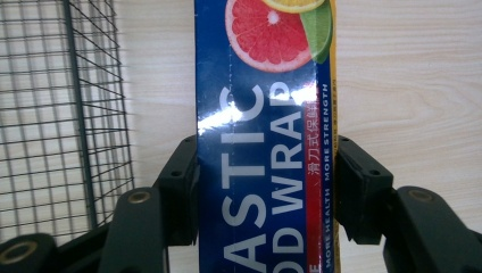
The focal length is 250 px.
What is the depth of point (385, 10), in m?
0.223
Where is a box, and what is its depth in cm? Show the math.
Location: (266, 80)
Edge pixels: (198, 136), (336, 135)
Size in the image = √((336 − 198)² + (136 − 135)²) = 138 px
Actual size ≈ 4.2 cm
Distance from the camera = focal length × actual size ÷ size in the image = 250 × 4.2 ÷ 138 = 7.6 cm
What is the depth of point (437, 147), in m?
0.236
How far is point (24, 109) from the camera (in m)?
0.189
